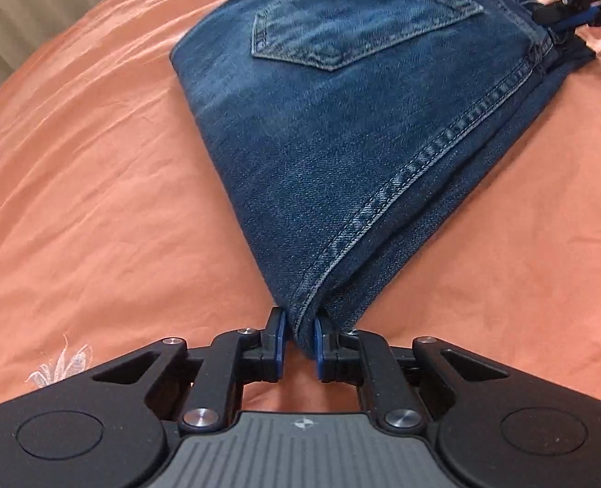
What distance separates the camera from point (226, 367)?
83mm

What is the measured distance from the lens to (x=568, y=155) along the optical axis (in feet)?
0.548

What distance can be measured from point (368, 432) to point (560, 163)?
20.4 centimetres

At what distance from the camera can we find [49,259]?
238 millimetres

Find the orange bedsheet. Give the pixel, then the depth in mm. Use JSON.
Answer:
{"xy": [72, 205], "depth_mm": 262}

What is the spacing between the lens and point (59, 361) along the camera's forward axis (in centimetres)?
18.3

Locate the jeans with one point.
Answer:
[348, 114]

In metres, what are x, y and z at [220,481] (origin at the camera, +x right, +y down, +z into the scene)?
(-0.013, 0.039, 0.045)

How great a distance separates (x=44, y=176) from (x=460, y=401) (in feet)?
1.354

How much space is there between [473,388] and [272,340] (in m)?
0.065

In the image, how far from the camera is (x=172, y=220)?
213mm

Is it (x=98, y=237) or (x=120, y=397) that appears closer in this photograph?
(x=120, y=397)

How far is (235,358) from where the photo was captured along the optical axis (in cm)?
8.9

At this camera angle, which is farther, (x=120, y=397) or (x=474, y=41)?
(x=474, y=41)

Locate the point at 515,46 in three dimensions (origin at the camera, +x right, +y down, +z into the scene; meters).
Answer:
(0.147, -0.134, 0.173)

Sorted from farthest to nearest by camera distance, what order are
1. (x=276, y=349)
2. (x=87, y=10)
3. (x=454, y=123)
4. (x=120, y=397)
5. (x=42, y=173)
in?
(x=87, y=10), (x=42, y=173), (x=454, y=123), (x=276, y=349), (x=120, y=397)

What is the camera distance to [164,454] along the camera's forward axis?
0.164 ft

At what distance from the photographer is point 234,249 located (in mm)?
188
